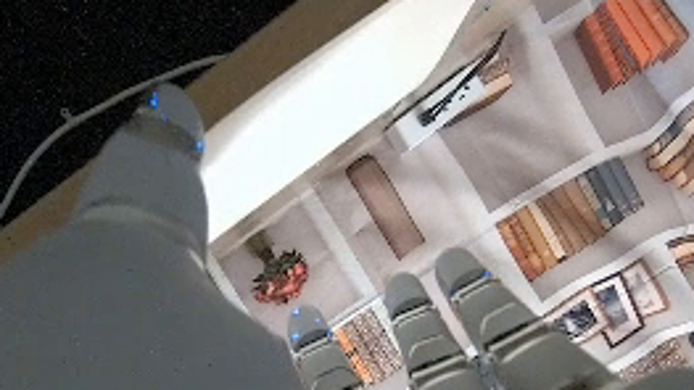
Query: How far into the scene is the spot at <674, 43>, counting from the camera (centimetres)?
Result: approximately 97 centimetres
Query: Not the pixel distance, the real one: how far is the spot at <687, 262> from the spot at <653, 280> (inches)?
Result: approximately 2 inches
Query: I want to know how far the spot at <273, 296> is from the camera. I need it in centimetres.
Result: approximately 93 centimetres
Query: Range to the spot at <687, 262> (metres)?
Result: approximately 0.99 metres
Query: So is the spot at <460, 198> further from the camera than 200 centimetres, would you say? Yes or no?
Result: no
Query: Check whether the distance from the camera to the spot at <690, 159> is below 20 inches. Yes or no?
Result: no
